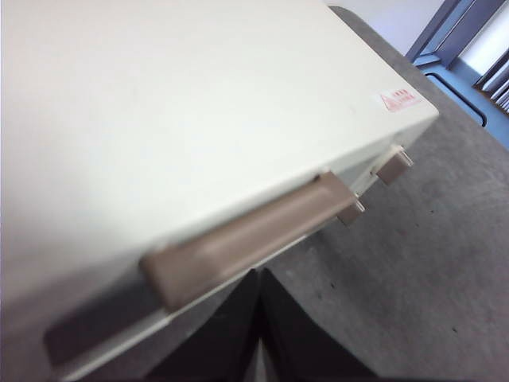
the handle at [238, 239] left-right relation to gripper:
left
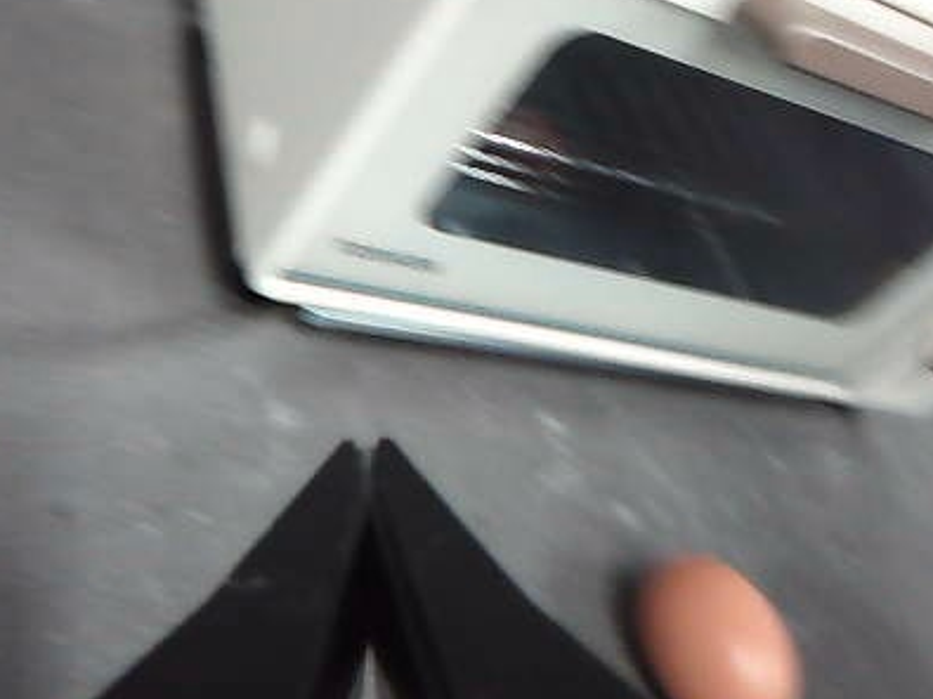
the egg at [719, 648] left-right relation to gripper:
right
